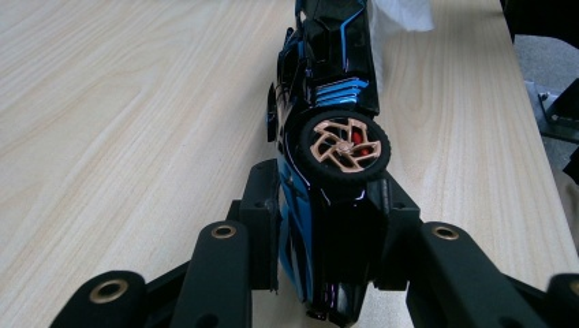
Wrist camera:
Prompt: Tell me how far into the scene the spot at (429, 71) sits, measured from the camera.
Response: about 19.6 cm

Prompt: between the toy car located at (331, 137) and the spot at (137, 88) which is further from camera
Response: the spot at (137, 88)

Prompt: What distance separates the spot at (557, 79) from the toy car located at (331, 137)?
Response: about 172.7 cm

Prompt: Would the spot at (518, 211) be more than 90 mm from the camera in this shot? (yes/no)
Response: yes

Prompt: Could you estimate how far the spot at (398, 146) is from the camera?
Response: about 15.6 cm

